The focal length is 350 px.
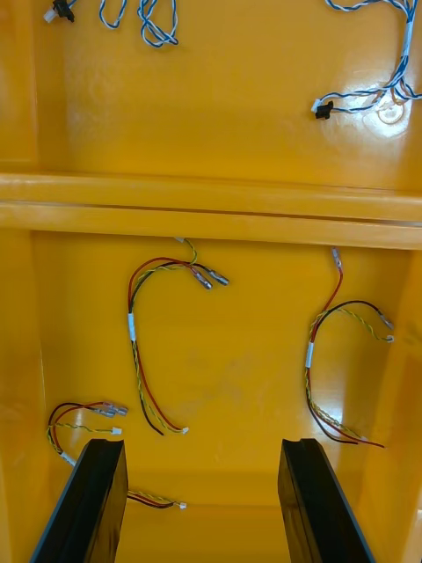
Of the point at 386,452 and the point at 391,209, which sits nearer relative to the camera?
the point at 391,209

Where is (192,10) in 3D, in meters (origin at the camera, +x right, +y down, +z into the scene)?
(-0.008, -0.181, 0.229)

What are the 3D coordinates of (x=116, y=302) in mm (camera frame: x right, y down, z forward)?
(-70, 17, 281)

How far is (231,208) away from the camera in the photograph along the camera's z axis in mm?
203

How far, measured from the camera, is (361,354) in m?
0.300

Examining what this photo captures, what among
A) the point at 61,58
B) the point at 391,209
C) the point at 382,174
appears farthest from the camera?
the point at 382,174

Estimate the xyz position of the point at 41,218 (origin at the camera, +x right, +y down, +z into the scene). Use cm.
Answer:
(-9.4, -3.6, 20.0)

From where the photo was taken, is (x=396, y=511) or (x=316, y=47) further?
(x=396, y=511)

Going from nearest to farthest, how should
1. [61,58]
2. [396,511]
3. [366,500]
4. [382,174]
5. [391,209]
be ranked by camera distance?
[391,209] < [61,58] < [382,174] < [396,511] < [366,500]

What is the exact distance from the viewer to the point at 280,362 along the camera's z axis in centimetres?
30.0

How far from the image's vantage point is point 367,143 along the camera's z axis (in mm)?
256

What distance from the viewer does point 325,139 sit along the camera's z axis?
0.834ft

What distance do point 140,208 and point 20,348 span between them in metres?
0.148

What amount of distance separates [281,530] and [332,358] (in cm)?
17.2

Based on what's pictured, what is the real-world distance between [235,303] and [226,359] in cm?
5.1

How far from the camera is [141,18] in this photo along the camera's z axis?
229 millimetres

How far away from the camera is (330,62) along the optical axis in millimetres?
240

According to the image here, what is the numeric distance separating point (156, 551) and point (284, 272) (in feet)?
0.867

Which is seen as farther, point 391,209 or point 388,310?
point 388,310

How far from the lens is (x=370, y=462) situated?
32.5 centimetres

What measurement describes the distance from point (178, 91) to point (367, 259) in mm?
193

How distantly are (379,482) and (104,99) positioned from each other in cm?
39.2

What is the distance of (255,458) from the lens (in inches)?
12.78
